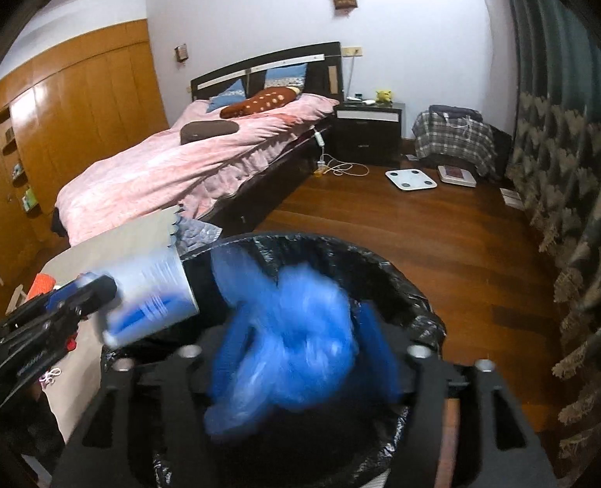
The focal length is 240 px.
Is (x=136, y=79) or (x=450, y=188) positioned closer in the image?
(x=450, y=188)

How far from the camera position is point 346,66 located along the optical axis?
1565mm

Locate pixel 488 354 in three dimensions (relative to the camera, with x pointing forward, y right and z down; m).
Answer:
(0.534, 0.616, 0.362)

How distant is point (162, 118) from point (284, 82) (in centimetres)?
236.5

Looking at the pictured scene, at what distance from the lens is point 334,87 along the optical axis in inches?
66.37

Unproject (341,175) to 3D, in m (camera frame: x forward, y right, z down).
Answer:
(1.615, 0.287, -0.482)

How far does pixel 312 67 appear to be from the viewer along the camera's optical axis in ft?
5.364

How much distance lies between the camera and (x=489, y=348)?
55.1 cm

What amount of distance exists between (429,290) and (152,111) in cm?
391.9

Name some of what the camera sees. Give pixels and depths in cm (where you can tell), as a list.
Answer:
- scale [411,179]: 143.5 cm
- black-lined trash bin [401,280]: 23.2 cm
- pink bed [180,168]: 82.0 cm
- blue plastic bag [289,350]

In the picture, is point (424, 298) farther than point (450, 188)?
No

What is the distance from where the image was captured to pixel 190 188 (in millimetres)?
851

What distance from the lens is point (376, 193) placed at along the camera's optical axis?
1369mm

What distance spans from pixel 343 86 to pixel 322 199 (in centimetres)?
114.1

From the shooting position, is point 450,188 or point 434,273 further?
point 450,188

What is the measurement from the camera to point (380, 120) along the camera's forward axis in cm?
143.4

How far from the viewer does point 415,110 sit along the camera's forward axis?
5.034ft

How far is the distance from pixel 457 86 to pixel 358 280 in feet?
6.310
